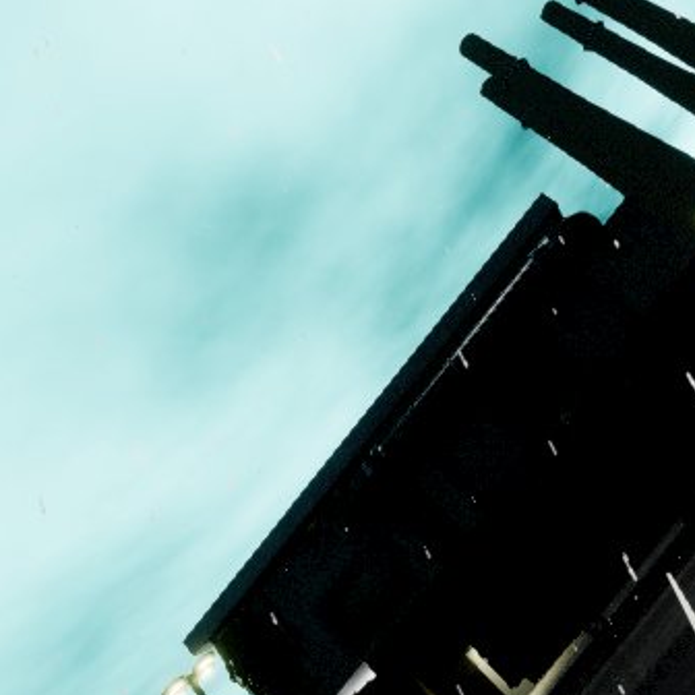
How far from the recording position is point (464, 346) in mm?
23750

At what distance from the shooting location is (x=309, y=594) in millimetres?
27091

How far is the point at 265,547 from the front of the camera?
26892mm

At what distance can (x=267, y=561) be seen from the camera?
87.8 feet

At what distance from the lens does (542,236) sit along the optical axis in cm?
2409

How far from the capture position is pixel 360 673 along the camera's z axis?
26.8 metres

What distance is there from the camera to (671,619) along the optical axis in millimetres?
12321
